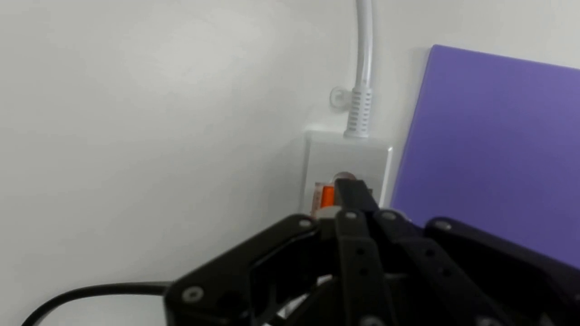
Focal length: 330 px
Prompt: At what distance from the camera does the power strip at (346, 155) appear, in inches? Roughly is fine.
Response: 7 inches.

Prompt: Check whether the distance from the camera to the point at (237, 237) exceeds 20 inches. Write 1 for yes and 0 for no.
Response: 0

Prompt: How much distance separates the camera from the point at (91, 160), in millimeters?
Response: 230 millimeters.

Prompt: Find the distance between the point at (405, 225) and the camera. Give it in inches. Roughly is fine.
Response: 5 inches.

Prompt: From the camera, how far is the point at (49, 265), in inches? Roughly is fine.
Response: 10 inches.

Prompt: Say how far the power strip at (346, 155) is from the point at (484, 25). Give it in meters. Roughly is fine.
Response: 0.12 meters.

